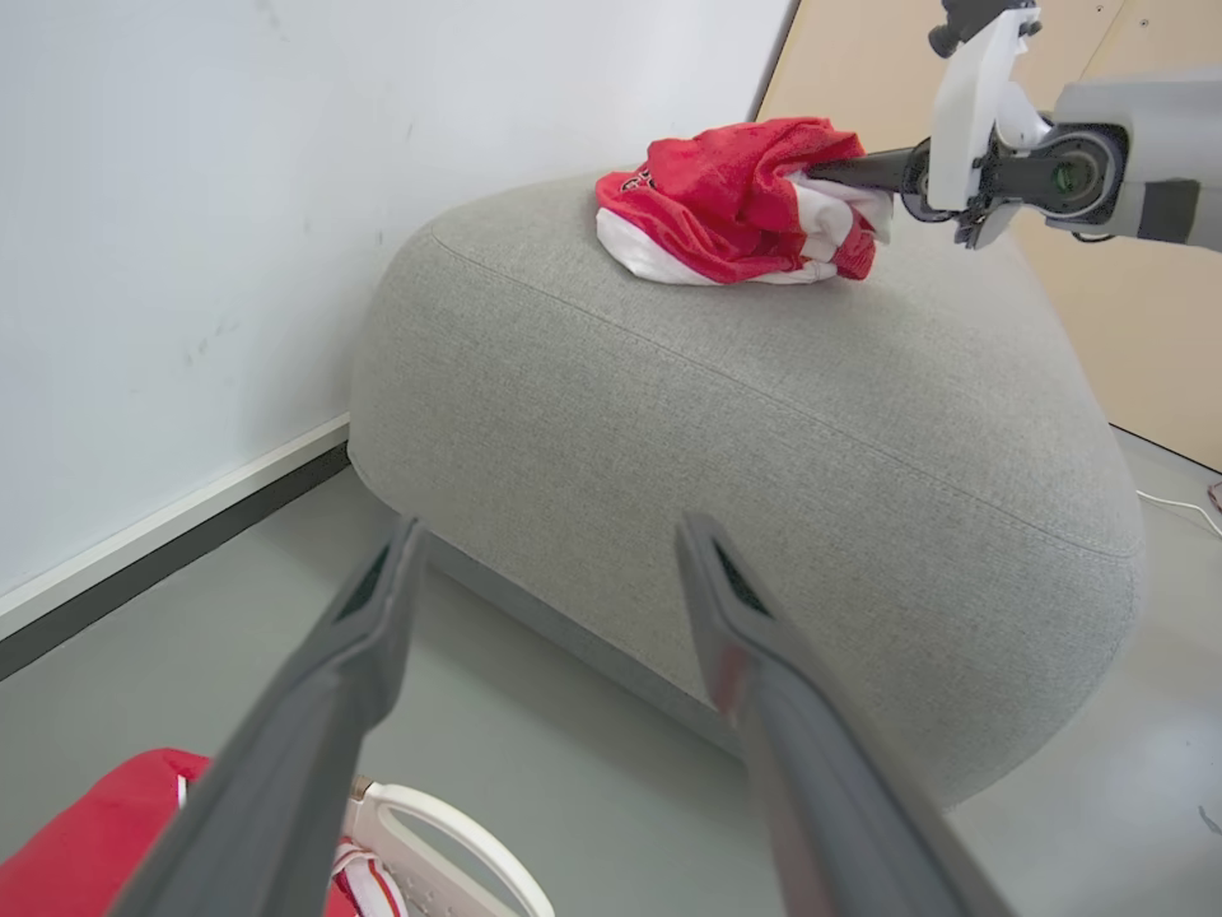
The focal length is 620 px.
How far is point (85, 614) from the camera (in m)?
0.502
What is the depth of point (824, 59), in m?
1.363
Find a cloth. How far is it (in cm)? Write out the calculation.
Position in the image: (718, 214)
Endpoints: (599, 204), (891, 199)
Apparent size = √((891 − 599)² + (204 − 199)²) = 292 px
Actual size ≈ 18.8 cm
Distance = focal length × actual size ÷ apparent size = 620 × 18.8 ÷ 292 = 39.9 cm
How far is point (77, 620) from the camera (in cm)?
49.5
